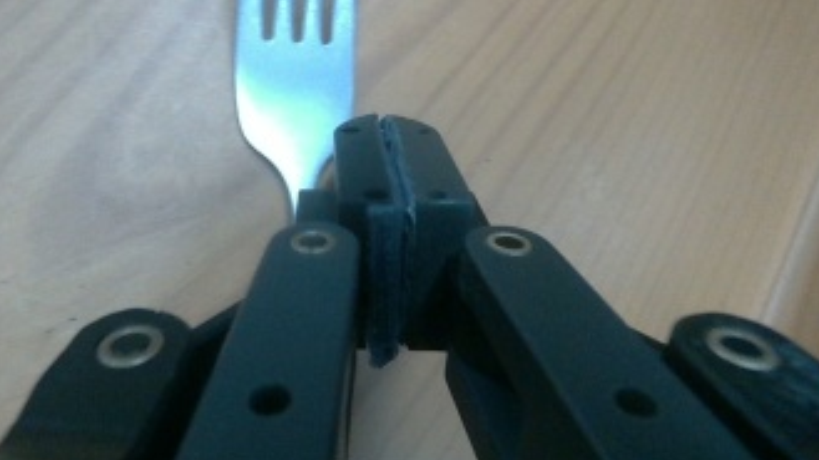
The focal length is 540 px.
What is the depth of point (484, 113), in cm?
11.8
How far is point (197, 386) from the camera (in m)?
0.062
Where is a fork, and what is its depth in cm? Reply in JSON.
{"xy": [294, 58], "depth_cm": 10.8}
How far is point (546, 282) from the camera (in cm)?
6.7
